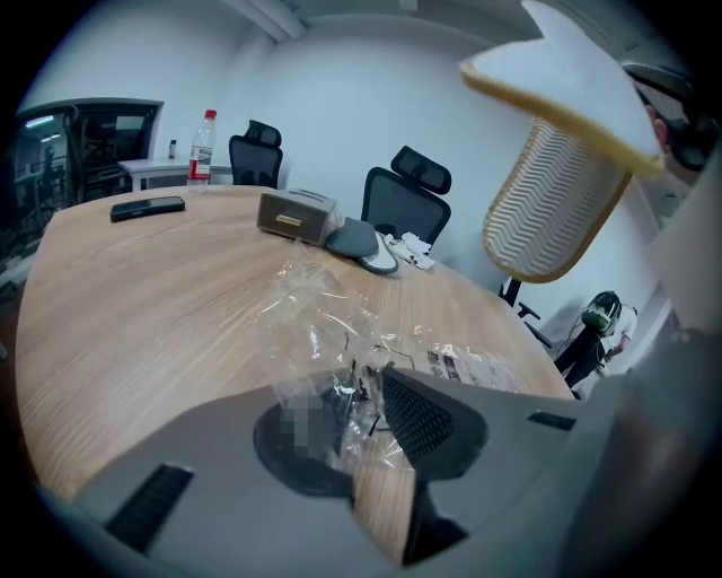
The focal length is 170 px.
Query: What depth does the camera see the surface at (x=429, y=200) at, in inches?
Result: 34.6 inches
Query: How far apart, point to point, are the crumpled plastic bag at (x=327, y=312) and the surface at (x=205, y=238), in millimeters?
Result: 214 millimeters
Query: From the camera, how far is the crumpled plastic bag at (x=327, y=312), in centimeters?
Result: 15.8 centimeters
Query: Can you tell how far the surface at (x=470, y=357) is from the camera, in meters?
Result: 0.197 meters
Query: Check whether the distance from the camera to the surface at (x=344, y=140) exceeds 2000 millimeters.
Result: no
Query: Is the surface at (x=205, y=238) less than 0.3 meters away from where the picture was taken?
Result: yes
